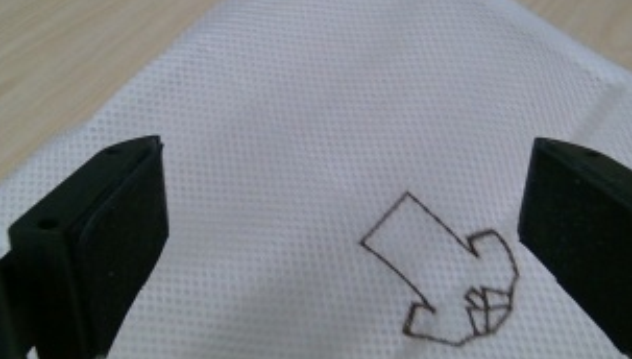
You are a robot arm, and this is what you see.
The z-distance from the camera to the fabric at <372, 88> is 9.5 inches.
From the lens, the point at <562, 34> is about 10.0 inches away.
The straight-line distance between the fabric at <372, 88> and the point at <303, 105> is 1.5 inches.
In camera coordinates, the arrow logo at <445, 276> has a depth of 8.1 inches.
For the point at <393, 82> versus the point at <78, 259>, the deeper object is the point at <393, 82>.
In this image, the depth of the point at <153, 92> is roughly 9.5 inches.
The camera sees the point at <497, 84> at a depth of 9.5 inches.
The camera is separated from the point at <249, 334> by 7.8 inches.
